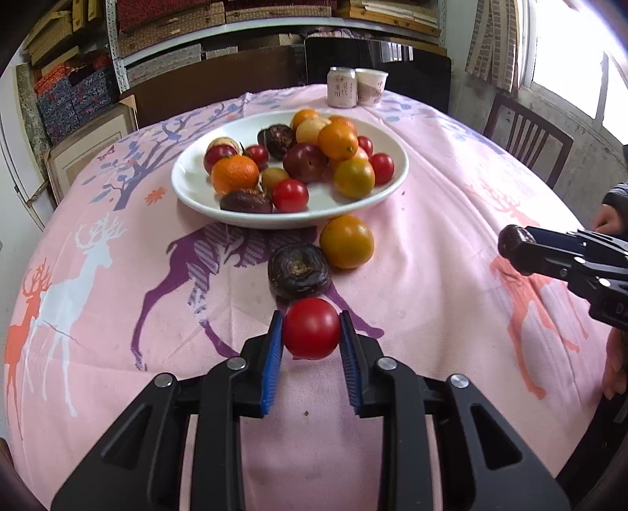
Query: depth from camera for the point at column 363, row 82
Report lengths in centimeters. Leave out the unit.
Result: 40.7
Query: Need the camera-distance difference: the point at column 167, row 99 minus the point at column 456, row 382. Report lengths in centimeters. Leave out the unit.
Result: 75.7
Query: Can you tell how far the point at column 386, row 158 is from the camera? Report lengths in centimeters. Leave out the unit.
Result: 21.3
Query: between the point at column 364, row 243 and the point at column 190, row 178 which is further from camera
Result: point at column 190, row 178
Query: How far is the point at column 431, row 123 from me, looking through this camera? Report lengths in centimeters. Leave out the unit.
Result: 36.6
Query: What's the length of the vector from the point at column 431, row 123 to the point at column 167, row 99? Report lengths in centimeters. Leave out the unit.
Result: 114.5
